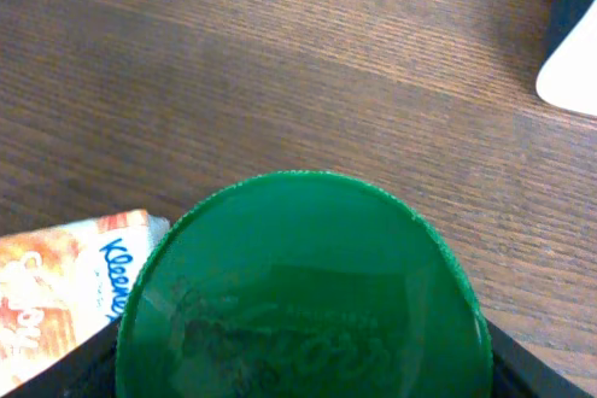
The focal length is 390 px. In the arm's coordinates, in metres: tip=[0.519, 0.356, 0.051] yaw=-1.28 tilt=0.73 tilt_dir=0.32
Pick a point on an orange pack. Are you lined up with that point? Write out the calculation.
Orange pack: at (33, 287)
Where the gripper would land if lowered vertically: (296, 323)
Gap right in the image: about -0.086 m
Gap up in the image: about 0.008 m
Image right, in the arm's axes = (cos(yaw), sin(yaw)) = (cos(-1.28), sin(-1.28)) = (0.287, -0.958)
Image up, in the arm's axes = (-sin(yaw), cos(yaw)) = (0.958, 0.287)
Move = gap right * image right + gap up * image up = -0.086 * (0.287, -0.958) + 0.008 * (0.958, 0.287) = (-0.017, 0.085) m
Target = tip + move = (0.519, 0.356) + (-0.017, 0.085) = (0.502, 0.441) m
Distance to move = sqrt((-0.017)^2 + 0.085^2) = 0.087 m
Lined up (within 0.02 m)? 0.087 >= 0.02, so no
